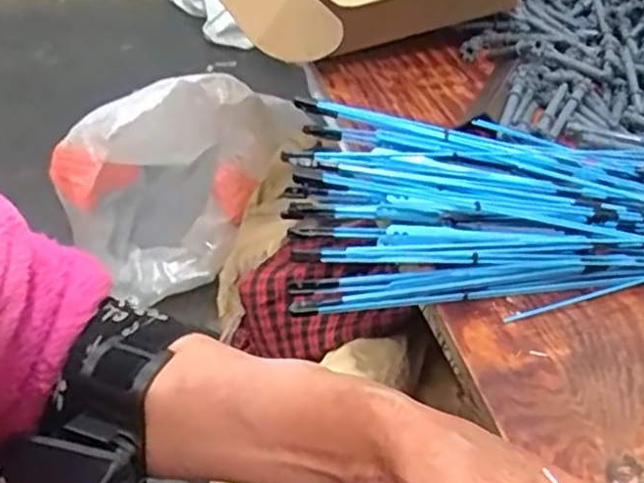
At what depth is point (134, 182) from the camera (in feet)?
6.301

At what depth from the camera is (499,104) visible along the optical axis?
2.284 ft

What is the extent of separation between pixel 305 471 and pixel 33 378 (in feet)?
0.436

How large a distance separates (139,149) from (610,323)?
127.0 centimetres

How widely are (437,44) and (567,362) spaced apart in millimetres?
524

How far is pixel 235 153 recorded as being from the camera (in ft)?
4.978

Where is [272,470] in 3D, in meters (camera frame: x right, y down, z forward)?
(-0.021, 0.102, 0.305)

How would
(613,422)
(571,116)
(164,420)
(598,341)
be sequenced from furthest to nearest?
(571,116), (598,341), (613,422), (164,420)

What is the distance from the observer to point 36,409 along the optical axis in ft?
1.115

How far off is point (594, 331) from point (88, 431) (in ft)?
1.039

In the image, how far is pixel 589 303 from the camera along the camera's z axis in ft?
1.516

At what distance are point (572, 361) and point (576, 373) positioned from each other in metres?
0.012

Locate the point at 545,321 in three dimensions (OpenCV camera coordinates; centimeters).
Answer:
(15.7, 5.5, 45.2)

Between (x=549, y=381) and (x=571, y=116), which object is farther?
(x=571, y=116)

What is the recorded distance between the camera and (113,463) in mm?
307

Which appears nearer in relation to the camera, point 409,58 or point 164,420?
point 164,420

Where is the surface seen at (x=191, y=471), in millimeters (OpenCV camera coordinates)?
(-59, 108, 327)

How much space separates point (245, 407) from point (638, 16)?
738 mm

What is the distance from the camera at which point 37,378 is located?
0.336 m

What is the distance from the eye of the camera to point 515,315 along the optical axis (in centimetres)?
45.3

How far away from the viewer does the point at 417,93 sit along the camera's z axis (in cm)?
73.1

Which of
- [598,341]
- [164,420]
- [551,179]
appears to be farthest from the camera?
[551,179]

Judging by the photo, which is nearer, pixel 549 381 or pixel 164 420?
pixel 164 420
